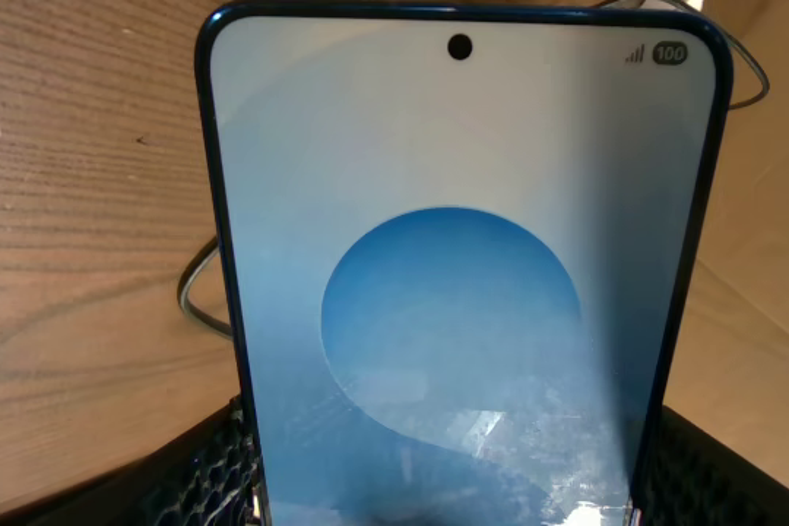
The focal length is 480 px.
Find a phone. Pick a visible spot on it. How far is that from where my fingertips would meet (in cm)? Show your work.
Where the fingertips would meet: at (445, 431), depth ≈ 9.5 cm
Phone: at (462, 151), depth ≈ 6.7 cm
Forward = object depth − fingertip depth = 6.7 − 9.5 = -2.8 cm
Right of the fingertips ≈ 0.3 cm
Down from the fingertips ≈ -5.0 cm
Total distance = √(forward² + right² + down²) = √((-2.8)² + 0.3² + (-5.0)²) = 5.7 cm
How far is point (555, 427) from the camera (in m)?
0.082
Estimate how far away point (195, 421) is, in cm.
36.6
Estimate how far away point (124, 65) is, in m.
0.153
